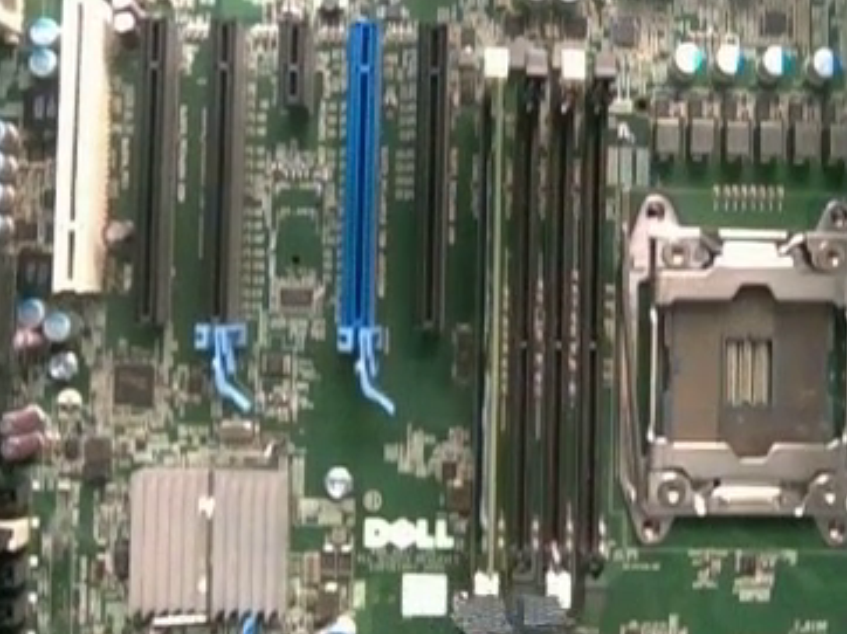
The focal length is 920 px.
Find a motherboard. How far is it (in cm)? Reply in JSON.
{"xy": [553, 242], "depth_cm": 27.6}
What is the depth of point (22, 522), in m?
0.271
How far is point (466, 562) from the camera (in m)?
0.275
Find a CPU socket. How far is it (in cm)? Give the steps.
Position in the image: (740, 363)
Edges: (747, 230), (747, 515)
Apparent size = 515 - 230 = 285 px
True size ~ 8.5 cm
Distance = focal length * true size / apparent size = 920 * 8.5 / 285 = 27.4 cm
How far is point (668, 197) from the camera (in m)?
0.279
